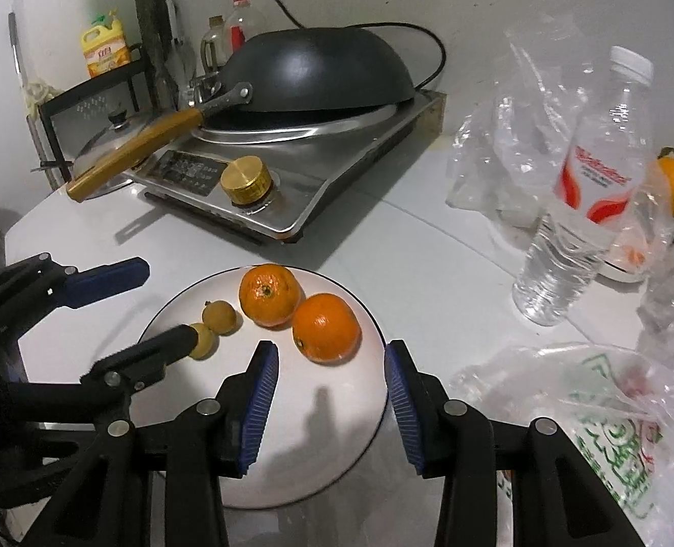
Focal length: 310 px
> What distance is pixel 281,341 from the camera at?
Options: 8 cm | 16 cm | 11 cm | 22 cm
22 cm
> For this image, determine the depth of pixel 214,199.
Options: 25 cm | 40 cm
25 cm
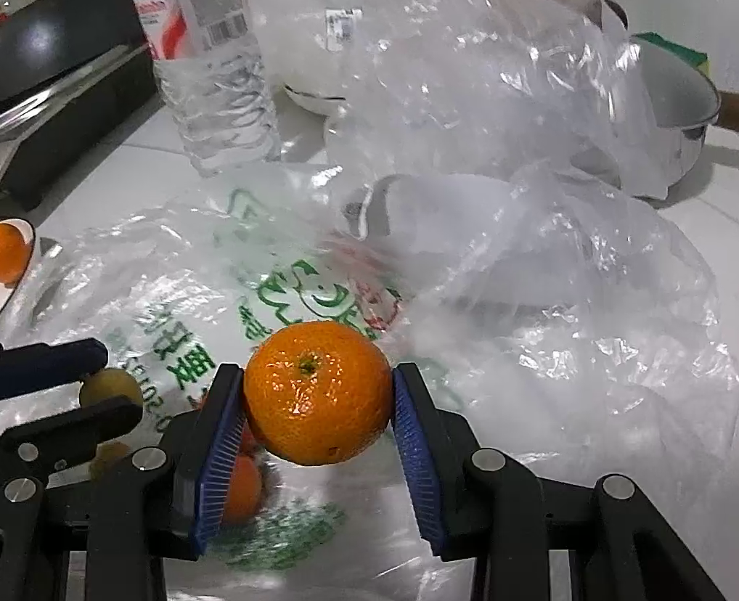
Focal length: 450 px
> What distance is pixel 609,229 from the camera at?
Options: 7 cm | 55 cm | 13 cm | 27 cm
13 cm
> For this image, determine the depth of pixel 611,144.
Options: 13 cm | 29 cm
13 cm
